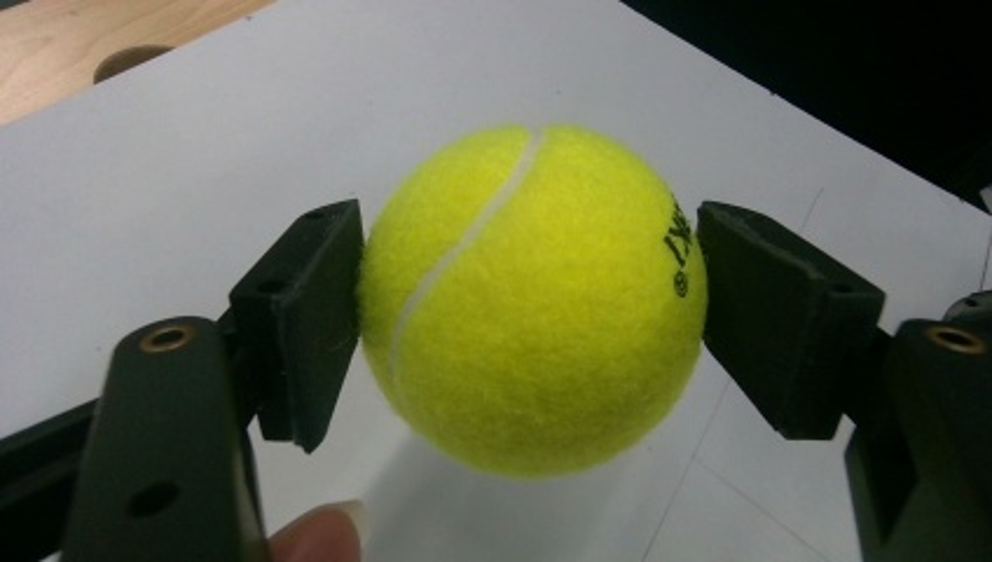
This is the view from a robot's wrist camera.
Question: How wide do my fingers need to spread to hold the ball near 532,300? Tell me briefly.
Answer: Width-wise, the ball near 532,300 comes in at 65 mm.

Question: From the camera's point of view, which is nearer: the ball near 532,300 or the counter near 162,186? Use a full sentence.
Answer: Weighing the ball near 532,300 against the counter near 162,186 for camera distance, the nearer is the ball.

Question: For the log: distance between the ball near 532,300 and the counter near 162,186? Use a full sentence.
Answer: Measured point to point, the ball near 532,300 and the counter near 162,186 are 196 mm apart.

